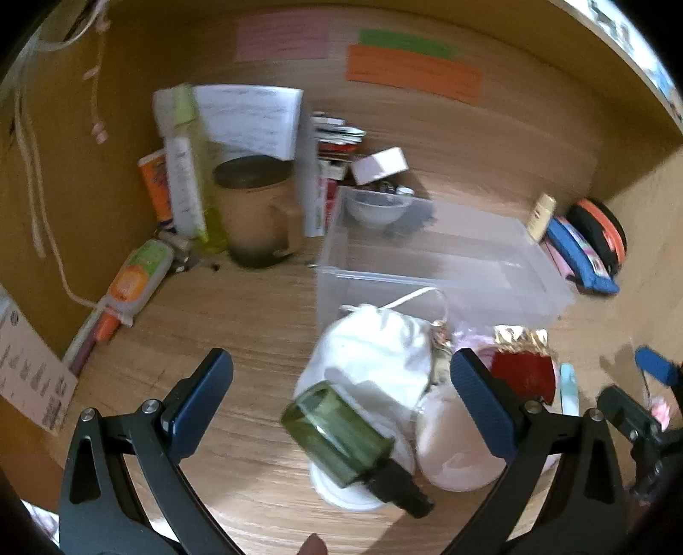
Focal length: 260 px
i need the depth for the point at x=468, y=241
33.4 centimeters
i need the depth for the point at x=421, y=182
40.4 centimeters
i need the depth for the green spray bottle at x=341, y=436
10.7 centimeters
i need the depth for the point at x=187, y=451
5.7 centimeters
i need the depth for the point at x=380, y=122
34.8 centimeters
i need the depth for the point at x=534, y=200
39.0 centimeters
